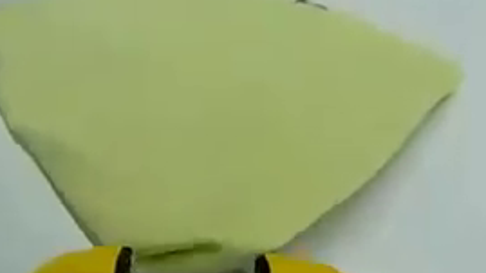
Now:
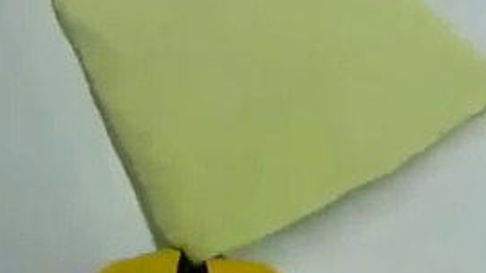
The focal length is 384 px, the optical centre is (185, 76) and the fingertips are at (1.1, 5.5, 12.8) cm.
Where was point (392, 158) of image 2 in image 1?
[358, 176]
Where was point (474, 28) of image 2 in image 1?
[409, 25]
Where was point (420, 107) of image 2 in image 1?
[371, 124]
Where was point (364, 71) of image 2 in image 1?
[306, 108]
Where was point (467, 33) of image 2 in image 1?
[403, 33]
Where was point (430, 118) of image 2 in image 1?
[385, 130]
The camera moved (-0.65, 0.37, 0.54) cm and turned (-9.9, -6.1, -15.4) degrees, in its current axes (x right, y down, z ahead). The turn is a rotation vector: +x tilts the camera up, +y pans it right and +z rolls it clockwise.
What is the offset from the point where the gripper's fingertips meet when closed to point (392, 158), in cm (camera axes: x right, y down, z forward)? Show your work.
Same point in image 1: (358, 176)
Lens distortion: too large to triangulate
Estimated depth ≈ 13.6 cm
Right of the camera ≈ 8.4 cm
Down from the camera ≈ 3.3 cm
Offset = (right, down, depth) − fingertips = (8.4, 3.3, 13.6) − (1.1, 5.5, 12.8) = (7.3, -2.2, 0.8) cm
Would closing now pinch that exact spot? no
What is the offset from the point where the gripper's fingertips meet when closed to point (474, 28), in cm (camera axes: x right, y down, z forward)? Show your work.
Same point in image 1: (409, 25)
Lens distortion: too large to triangulate
Estimated depth ≈ 21.0 cm
Right of the camera ≈ 20.1 cm
Down from the camera ≈ -3.4 cm
Offset = (right, down, depth) − fingertips = (20.1, -3.4, 21.0) − (1.1, 5.5, 12.8) = (19.0, -8.9, 8.2) cm
Would closing now pinch that exact spot? no
